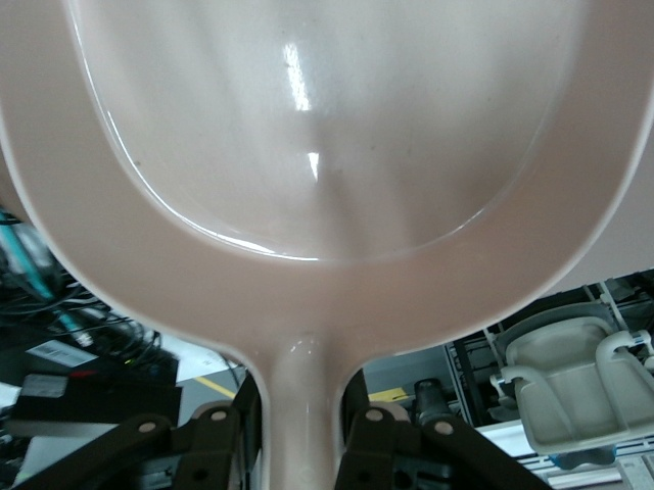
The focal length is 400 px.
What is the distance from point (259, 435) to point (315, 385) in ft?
0.09

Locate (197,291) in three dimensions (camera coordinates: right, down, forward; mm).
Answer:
(-50, 16, 149)

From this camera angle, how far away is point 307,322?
0.15m

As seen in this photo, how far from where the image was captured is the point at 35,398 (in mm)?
560

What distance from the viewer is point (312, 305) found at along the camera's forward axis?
0.512ft

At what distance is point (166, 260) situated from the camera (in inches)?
6.02

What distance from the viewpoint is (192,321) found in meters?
0.14

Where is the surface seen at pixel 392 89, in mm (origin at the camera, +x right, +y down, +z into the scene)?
(25, -63, 154)

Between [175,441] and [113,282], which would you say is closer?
[175,441]

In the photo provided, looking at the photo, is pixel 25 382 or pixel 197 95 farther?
pixel 25 382

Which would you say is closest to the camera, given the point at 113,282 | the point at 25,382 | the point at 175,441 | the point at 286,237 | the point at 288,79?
the point at 175,441

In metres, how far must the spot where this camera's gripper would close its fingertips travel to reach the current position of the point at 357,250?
0.07

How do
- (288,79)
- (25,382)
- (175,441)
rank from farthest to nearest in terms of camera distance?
1. (25,382)
2. (288,79)
3. (175,441)

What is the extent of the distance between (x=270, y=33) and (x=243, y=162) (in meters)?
0.05

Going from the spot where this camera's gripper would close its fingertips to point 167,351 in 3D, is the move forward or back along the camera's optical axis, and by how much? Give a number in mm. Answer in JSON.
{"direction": "forward", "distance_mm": 518}

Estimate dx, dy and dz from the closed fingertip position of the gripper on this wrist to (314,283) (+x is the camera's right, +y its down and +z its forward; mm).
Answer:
(4, -48, 2)

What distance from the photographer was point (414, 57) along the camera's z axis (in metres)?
0.15

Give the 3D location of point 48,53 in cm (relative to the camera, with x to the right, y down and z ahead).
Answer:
(-9.7, -6.8, 13.6)

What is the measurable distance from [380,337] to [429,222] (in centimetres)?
5.7

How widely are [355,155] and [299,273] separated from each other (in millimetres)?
55

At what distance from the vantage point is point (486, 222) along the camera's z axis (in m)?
0.16

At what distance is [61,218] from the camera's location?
0.13 metres

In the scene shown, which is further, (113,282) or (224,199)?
(224,199)

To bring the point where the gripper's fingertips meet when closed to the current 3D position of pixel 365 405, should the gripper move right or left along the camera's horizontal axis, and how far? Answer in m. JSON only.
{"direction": "right", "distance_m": 0.021}

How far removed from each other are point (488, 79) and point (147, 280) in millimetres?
146

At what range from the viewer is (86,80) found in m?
0.15

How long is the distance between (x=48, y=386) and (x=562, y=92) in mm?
713
